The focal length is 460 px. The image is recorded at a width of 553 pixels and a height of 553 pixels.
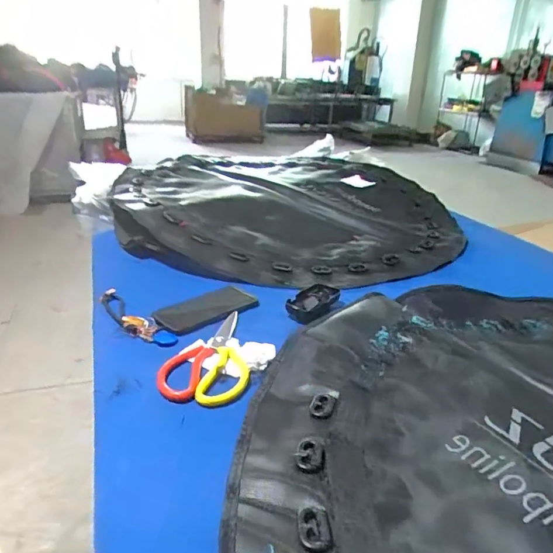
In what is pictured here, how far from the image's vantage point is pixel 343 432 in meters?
0.49

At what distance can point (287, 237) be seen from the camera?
40.21 inches

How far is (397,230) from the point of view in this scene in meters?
1.11

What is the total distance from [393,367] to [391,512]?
0.699 ft

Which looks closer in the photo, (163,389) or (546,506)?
(546,506)

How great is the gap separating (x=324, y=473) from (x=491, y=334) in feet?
1.29

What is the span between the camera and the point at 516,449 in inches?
17.72

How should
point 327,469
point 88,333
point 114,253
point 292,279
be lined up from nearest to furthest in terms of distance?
point 327,469 → point 292,279 → point 114,253 → point 88,333

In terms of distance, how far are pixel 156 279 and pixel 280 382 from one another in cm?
53.3

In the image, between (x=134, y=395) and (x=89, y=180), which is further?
(x=89, y=180)

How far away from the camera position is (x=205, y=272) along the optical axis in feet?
2.86

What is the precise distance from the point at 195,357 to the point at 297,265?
0.36m

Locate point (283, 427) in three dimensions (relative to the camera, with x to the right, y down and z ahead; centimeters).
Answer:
(0.8, 16.4, 49.8)

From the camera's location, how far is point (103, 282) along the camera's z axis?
3.558 feet

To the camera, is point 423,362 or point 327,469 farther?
point 423,362

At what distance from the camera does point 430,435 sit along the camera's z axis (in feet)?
1.57

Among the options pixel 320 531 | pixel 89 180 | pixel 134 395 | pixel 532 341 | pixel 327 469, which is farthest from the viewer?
pixel 89 180

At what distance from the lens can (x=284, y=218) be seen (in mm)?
1094

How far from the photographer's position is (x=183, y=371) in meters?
0.61

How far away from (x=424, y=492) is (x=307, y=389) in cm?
18.4

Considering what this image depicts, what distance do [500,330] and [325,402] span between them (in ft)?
1.14

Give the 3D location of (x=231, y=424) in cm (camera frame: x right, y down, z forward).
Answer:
(-5.0, 16.3, 50.8)

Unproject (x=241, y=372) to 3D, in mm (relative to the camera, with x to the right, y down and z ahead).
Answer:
(-45, 123, 587)
